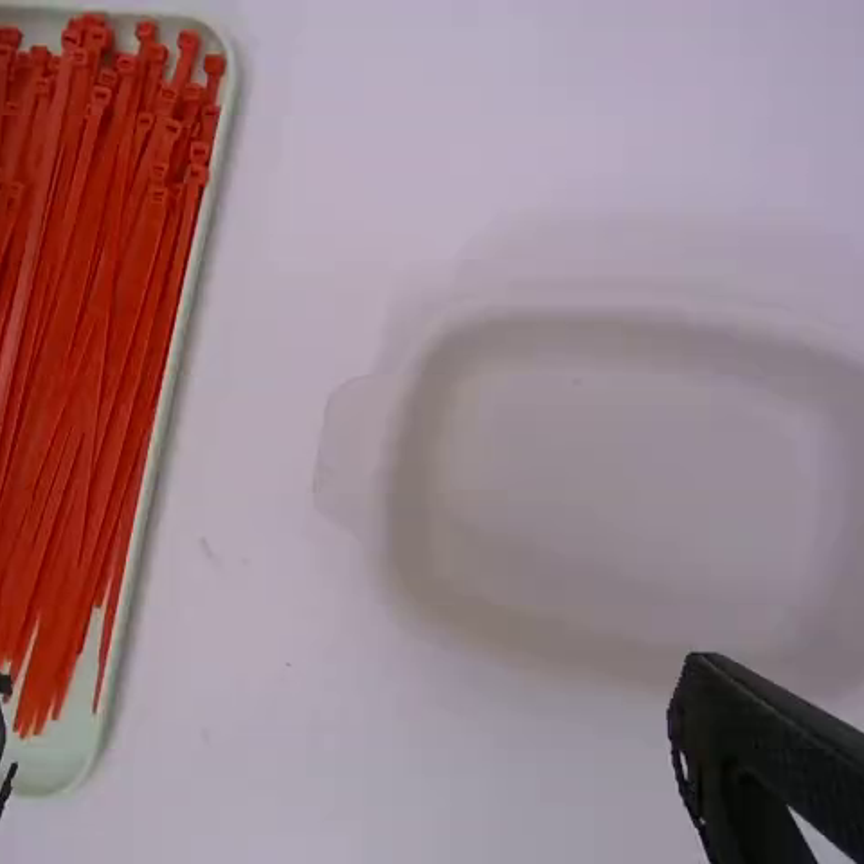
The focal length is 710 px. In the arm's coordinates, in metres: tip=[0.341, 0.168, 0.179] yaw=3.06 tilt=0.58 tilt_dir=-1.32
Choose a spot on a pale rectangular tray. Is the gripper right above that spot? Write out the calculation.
Pale rectangular tray: at (56, 760)
Going straight down, the gripper lands at: (447, 567)
Offset right in the picture ~ -0.185 m
Offset up in the picture ~ -0.092 m
Picture right, in the arm's axes = (cos(yaw), sin(yaw)) = (cos(3.06), sin(3.06)) = (-0.997, 0.082)
Picture up, in the arm's axes = (-sin(yaw), cos(yaw)) = (-0.082, -0.997)
Move = offset right * picture right + offset up * picture up = -0.185 * (-0.997, 0.082) + (-0.092) * (-0.082, -0.997) = (0.192, 0.077) m
Target = tip + move = (0.341, 0.168) + (0.192, 0.077) = (0.533, 0.245) m
Length of the move = sqrt(0.192**2 + 0.077**2) = 0.207 m
Lined up (within 0.02 m)? 0.207 >= 0.02, so no
